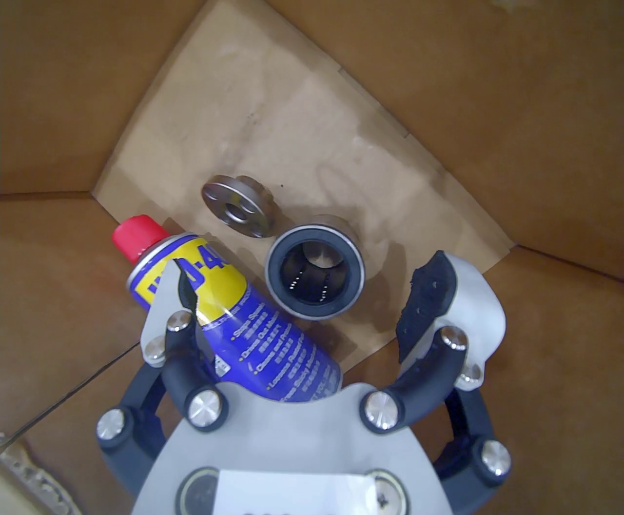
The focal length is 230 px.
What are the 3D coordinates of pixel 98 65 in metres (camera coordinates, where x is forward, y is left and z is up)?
(0.136, 0.136, 0.121)

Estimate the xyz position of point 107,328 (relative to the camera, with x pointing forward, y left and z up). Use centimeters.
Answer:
(14.3, 12.8, -5.0)

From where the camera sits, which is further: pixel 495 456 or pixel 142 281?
pixel 142 281

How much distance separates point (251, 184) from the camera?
0.491 feet

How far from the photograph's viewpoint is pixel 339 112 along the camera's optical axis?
160 mm

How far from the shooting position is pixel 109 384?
12.3 cm

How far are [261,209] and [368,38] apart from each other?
4.16 inches

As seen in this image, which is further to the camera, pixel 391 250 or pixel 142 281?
pixel 391 250

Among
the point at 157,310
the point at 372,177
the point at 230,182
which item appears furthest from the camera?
the point at 372,177

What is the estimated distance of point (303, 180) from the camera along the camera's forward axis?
175 millimetres

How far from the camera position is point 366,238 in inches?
6.99

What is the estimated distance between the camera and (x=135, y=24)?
0.134m

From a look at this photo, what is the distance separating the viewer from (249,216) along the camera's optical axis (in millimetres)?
159

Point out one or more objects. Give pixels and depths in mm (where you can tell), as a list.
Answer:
- metal disc [239,204]: 150 mm
- dark ring [314,277]

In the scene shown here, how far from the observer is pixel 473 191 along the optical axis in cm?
15.1

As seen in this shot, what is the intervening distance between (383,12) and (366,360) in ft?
0.730

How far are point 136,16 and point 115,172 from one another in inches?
4.83

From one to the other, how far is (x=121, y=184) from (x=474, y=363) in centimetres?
27.5
